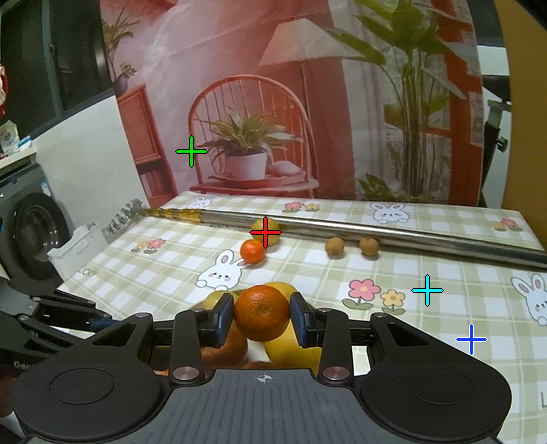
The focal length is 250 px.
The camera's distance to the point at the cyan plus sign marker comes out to 28.3 cm.
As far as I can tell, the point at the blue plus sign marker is 20.3 cm from the camera.
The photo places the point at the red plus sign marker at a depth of 42.0 cm.
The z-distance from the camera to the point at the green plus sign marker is 87.8 cm.
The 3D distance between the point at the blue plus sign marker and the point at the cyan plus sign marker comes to 9.6 cm.
